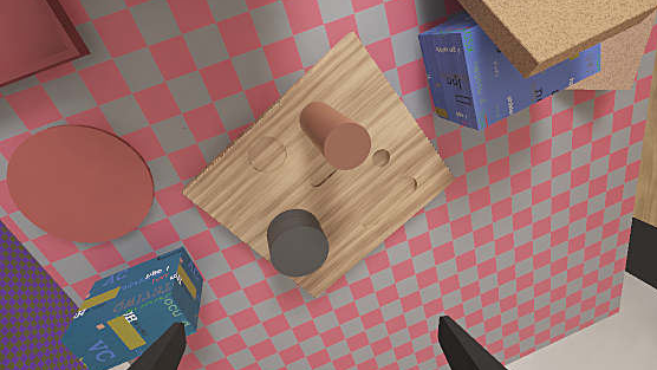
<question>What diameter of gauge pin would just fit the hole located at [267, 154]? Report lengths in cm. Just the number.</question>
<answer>2.8</answer>
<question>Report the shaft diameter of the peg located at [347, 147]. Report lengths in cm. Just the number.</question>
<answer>2.6</answer>
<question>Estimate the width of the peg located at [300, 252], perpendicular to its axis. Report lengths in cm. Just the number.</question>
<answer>4.4</answer>
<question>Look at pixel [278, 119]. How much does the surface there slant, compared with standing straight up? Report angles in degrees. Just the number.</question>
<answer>90</answer>
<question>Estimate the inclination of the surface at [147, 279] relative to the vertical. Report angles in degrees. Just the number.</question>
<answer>0</answer>
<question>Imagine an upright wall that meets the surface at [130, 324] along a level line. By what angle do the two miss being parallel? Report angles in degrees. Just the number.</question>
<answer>90</answer>
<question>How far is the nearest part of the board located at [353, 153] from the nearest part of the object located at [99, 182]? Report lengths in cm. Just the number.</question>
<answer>2.0</answer>
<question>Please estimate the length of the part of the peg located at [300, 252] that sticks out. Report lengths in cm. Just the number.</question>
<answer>2.7</answer>
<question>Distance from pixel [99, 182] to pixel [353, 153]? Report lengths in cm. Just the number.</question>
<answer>17.4</answer>
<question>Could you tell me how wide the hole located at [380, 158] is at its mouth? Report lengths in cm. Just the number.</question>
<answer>1.5</answer>
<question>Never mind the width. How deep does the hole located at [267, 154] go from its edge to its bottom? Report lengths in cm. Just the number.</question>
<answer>0.3</answer>
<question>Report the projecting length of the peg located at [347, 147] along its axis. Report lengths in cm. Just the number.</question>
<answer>6.8</answer>
